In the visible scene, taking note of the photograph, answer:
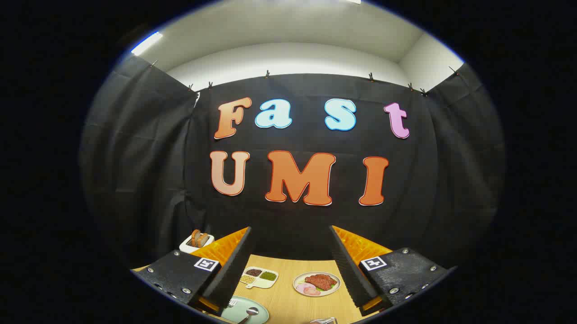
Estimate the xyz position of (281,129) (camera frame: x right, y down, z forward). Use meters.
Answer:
(-0.060, -0.236, 0.775)

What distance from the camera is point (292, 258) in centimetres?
76.2

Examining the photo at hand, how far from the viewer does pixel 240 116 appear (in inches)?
32.02

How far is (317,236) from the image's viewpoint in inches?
29.32

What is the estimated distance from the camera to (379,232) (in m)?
0.687

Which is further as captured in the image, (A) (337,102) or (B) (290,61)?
(B) (290,61)

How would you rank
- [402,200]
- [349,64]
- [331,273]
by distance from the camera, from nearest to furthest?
[331,273]
[402,200]
[349,64]

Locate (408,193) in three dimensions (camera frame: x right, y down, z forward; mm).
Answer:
(685, 176, 659)

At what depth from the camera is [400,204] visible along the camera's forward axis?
2.195 ft

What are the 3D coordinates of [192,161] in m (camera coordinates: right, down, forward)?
(-0.674, -0.046, 0.835)

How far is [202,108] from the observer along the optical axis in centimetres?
85.9

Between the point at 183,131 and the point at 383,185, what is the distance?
135.1 centimetres

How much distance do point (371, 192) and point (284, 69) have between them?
106.3 centimetres

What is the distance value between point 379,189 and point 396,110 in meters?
0.554

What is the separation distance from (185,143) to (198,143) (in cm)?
12.3

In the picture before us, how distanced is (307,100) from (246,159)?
51.4cm

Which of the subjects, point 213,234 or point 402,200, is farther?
point 213,234

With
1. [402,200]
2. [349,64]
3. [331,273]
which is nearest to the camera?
[331,273]

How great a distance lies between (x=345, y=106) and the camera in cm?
72.0

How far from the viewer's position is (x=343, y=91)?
721 millimetres

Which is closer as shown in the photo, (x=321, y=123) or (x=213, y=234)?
(x=321, y=123)

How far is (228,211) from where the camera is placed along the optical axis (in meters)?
0.830

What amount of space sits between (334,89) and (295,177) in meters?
0.635
